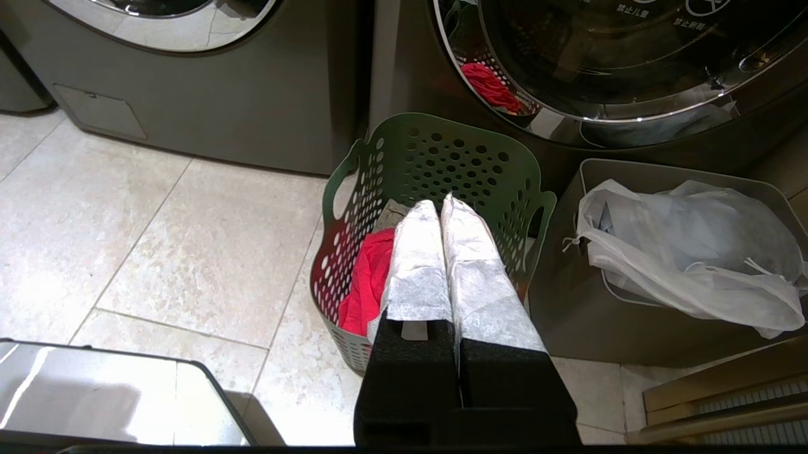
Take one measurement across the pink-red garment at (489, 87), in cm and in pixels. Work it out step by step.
Physical size ~ 10.9 cm
Opposite edges: (468, 63), (513, 113)
Apparent size = sqrt((513 - 468)**2 + (113 - 63)**2) = 67 px
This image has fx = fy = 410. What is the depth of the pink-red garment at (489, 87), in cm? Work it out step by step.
Distance = focal length * physical size / apparent size = 410 * 10.9 / 67 = 66.7 cm
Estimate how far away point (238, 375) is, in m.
0.697
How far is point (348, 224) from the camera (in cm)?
60.0
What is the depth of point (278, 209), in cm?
89.3
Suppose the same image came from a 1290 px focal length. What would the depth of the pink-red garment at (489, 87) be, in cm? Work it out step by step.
Distance = focal length * physical size / apparent size = 1290 * 10.9 / 67 = 209.9 cm
